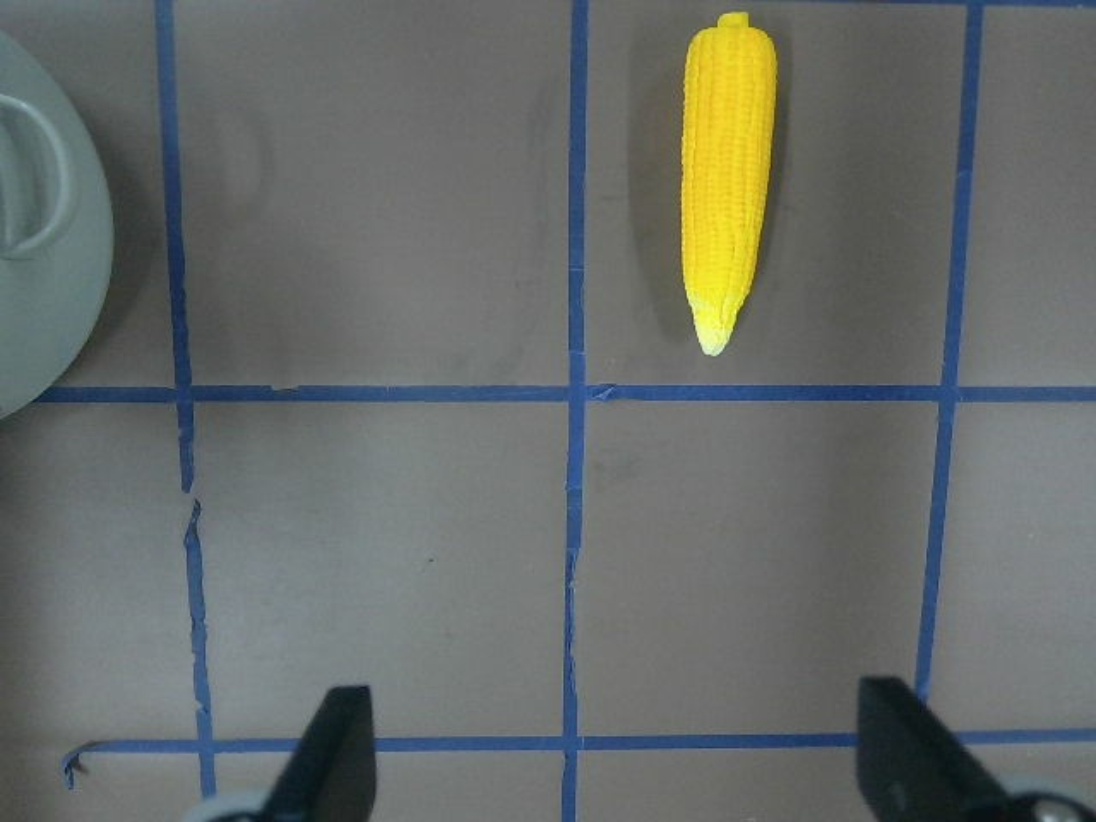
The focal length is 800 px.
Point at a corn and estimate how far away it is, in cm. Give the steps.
Location: (730, 173)
Edges: (680, 181), (769, 186)
Apparent size = sqrt((769 - 680)^2 + (186 - 181)^2) = 89 px
Actual size ≈ 5.0 cm
Depth = focal length * actual size / apparent size = 800 * 5.0 / 89 = 44.9 cm
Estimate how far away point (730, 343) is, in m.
0.50
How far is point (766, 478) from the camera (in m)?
0.52
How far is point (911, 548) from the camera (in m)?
0.53
